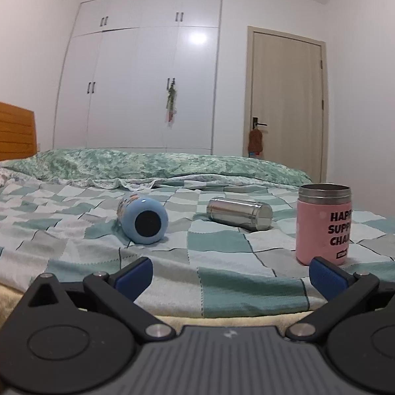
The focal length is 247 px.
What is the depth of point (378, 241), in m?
0.400
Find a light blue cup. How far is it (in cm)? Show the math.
Position in the image: (143, 217)
Opposite edges: (131, 240), (152, 198)
Span in pixels = √((152 - 131)² + (240 - 198)²) = 47 px
Physical span ≈ 7.6 cm
Distance = focal length × physical span / span in pixels = 247 × 7.6 / 47 = 39.9 cm
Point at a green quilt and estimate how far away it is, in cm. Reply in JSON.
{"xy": [153, 166], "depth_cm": 115.5}
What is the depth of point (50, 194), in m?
0.755
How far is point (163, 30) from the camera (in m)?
2.052
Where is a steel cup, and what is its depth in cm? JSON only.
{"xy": [239, 210], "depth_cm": 51.8}
